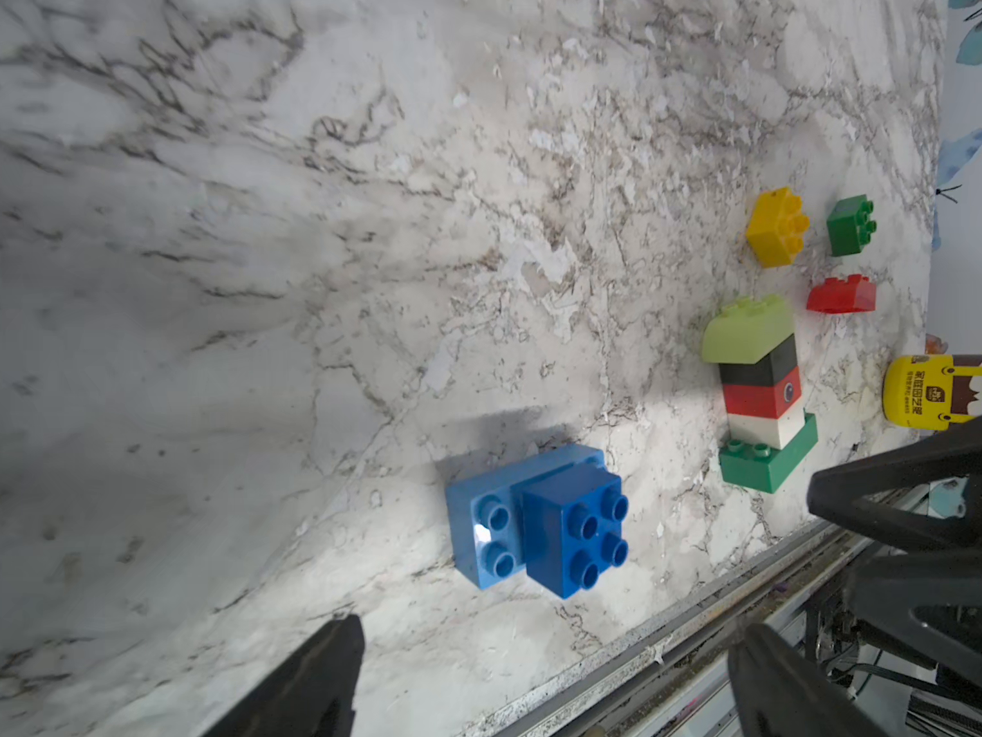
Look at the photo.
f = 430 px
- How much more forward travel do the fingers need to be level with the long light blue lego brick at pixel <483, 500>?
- 2.1 inches
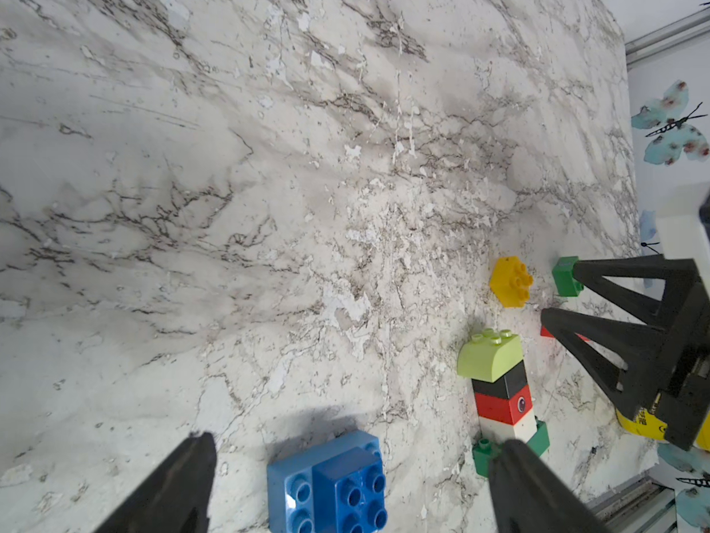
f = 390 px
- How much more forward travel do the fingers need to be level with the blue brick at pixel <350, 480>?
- 2.3 inches
